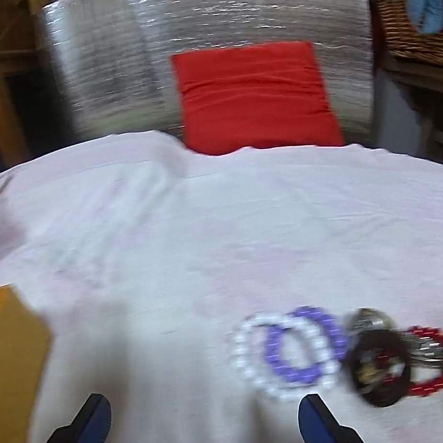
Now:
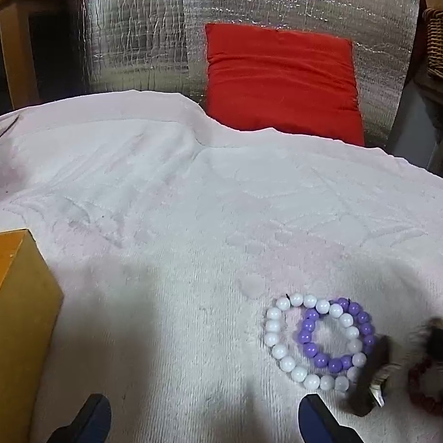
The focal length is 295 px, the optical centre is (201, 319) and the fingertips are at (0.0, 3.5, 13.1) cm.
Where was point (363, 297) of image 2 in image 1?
[323, 297]
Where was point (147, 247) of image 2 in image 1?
[123, 284]
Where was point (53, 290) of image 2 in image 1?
[41, 333]
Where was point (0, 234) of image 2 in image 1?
out of view
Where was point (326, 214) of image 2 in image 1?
[291, 223]
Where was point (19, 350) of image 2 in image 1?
[12, 384]
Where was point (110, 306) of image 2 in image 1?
[92, 340]
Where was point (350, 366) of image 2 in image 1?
[321, 374]
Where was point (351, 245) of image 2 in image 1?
[313, 249]
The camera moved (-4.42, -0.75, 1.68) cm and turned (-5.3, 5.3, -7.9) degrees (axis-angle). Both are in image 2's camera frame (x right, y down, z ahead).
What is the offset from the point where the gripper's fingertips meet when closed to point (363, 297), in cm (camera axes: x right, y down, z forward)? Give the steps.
In image 1: (323, 297)
Lens distortion: too large to triangulate
Estimated depth ≈ 19.5 cm
Right of the camera ≈ 12.0 cm
Down from the camera ≈ -1.7 cm
From the fingertips = (right, down, depth) - fingertips = (12.0, -1.7, 19.5) - (0.0, 3.5, 13.1) = (12.0, -5.2, 6.4) cm
Would closing now pinch that exact spot? no
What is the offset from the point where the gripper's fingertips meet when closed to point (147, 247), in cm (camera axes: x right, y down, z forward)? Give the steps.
In image 1: (123, 284)
Lens distortion: small
Corrected for the turn = (123, 284) rotated by (5.3, -5.3, 7.9) degrees = (99, 242)
Shift in x = 99 - 147 = -48 px
Pixels from centre = 99 - 201 = -102 px
Depth = (focal length · move right - pixels from centre · move ahead) / shift = (295 · (-4.42) - (-102) · 1.68) / (-48) = (-1303.9 - (-171.36)) / (-48) = -1132.54 / (-48) = 23.6 cm
Right of the camera ≈ -4.5 cm
Down from the camera ≈ -5.9 cm
From the fingertips = (right, down, depth) - fingertips = (-4.5, -5.9, 23.6) - (0.0, 3.5, 13.1) = (-4.5, -9.4, 10.5) cm
Would closing now pinch that exact spot? no
